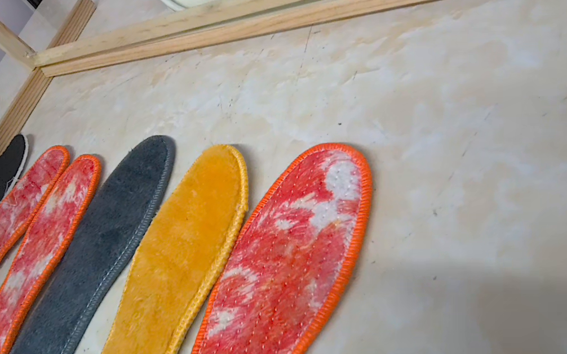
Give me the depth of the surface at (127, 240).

It's roughly 27.6 cm from the lens.

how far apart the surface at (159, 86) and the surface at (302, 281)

My estimate is 25.7 cm.

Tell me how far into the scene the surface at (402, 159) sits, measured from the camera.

Roughly 23.1 cm.

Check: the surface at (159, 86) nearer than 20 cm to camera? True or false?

False

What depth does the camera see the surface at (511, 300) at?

Somewhere near 17.7 cm.

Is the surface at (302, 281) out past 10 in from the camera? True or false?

False

